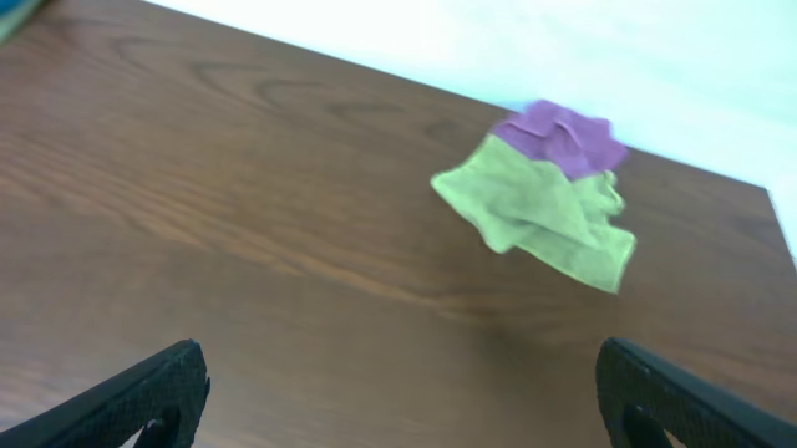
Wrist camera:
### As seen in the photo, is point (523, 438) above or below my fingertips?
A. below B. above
A

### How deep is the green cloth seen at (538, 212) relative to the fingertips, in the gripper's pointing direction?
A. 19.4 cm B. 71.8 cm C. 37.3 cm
C

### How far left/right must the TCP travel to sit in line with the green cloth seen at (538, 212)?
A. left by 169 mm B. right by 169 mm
B

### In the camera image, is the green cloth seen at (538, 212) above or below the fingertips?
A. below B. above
B

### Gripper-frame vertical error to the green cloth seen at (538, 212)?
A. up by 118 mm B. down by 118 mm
B

